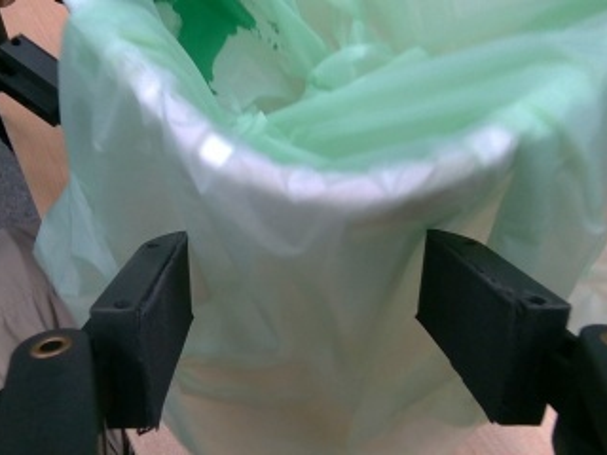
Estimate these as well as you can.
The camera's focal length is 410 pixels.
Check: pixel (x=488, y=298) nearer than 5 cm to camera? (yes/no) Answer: no
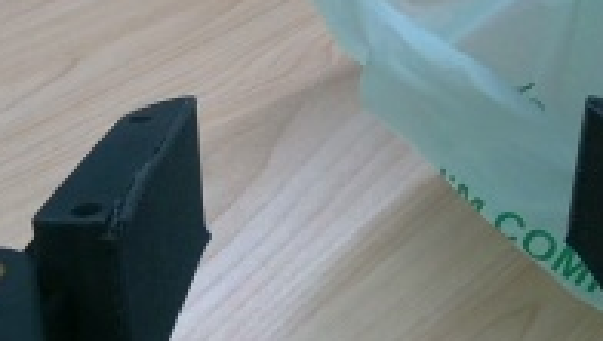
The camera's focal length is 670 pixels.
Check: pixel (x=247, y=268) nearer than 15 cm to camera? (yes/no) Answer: no
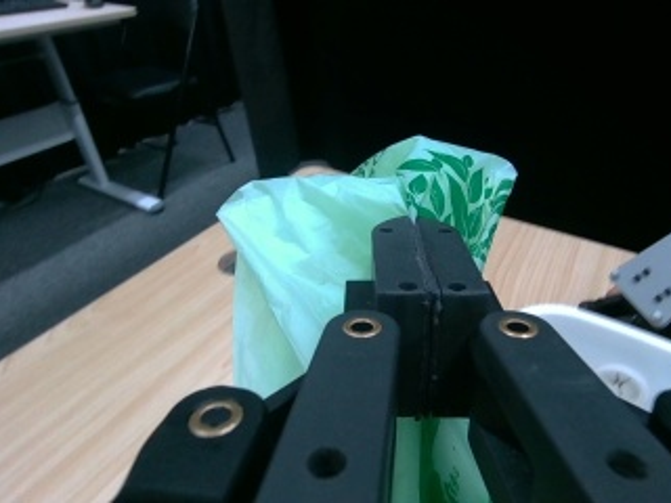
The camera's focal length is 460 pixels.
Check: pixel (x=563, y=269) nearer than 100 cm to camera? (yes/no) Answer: yes
